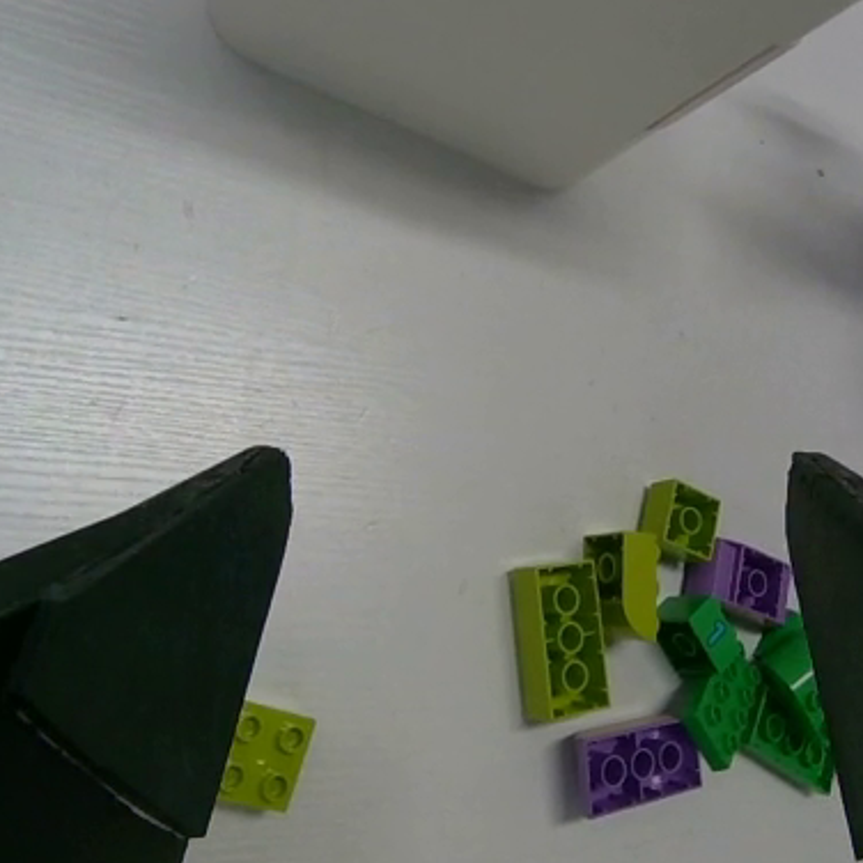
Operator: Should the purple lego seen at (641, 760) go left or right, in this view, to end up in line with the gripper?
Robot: Left
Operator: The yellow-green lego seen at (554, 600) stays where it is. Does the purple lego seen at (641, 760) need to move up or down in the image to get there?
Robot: Up
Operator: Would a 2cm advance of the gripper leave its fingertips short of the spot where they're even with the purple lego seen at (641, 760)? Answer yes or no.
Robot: Yes
